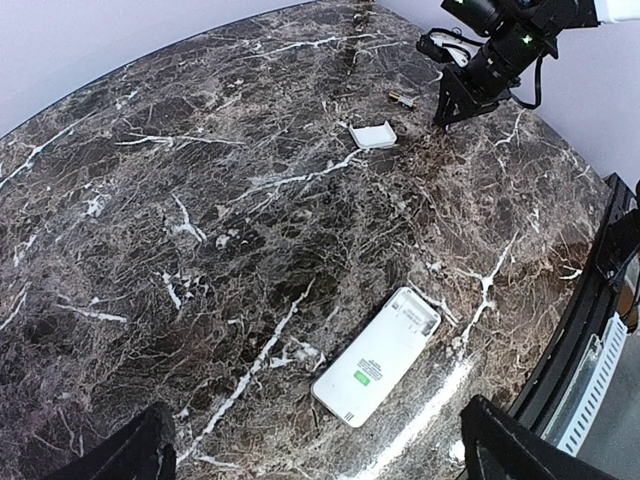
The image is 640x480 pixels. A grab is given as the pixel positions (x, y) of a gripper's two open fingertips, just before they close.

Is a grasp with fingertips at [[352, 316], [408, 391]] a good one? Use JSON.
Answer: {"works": true}

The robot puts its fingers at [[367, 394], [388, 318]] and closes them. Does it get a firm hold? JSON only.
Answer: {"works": false, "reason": "too_narrow"}

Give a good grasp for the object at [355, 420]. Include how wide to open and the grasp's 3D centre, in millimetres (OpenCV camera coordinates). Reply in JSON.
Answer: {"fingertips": [[348, 328], [408, 381]], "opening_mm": 76, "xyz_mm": [61, 104, 298]}

